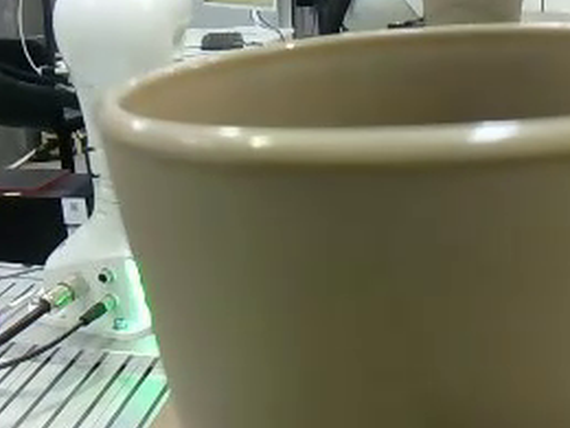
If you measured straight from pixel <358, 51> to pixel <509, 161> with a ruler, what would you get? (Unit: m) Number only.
0.063
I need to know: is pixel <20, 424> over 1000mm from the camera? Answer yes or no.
no
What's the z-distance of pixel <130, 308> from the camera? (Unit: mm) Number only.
829
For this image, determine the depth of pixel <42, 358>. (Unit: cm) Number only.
81.6
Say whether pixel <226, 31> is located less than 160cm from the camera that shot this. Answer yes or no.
no
